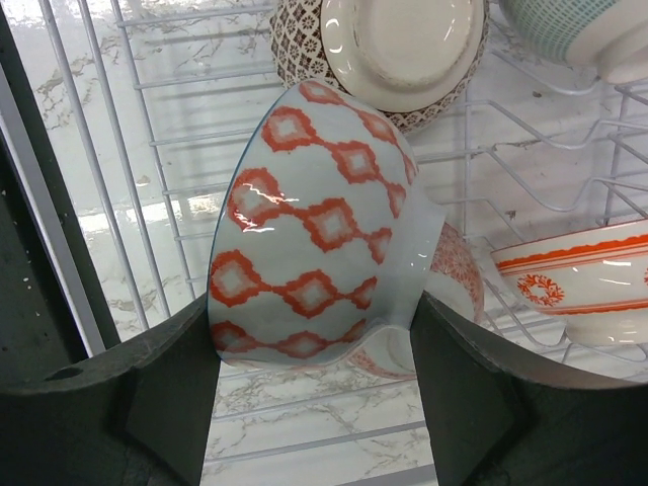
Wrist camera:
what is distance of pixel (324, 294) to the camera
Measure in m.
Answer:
0.114 meters.
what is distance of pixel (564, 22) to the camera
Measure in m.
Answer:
0.174 meters.
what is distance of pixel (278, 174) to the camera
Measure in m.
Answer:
0.111 meters.
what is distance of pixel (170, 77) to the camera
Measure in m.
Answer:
0.234 meters.
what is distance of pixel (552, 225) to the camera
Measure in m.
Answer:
0.304 meters.
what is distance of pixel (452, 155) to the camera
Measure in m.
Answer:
0.273 meters.
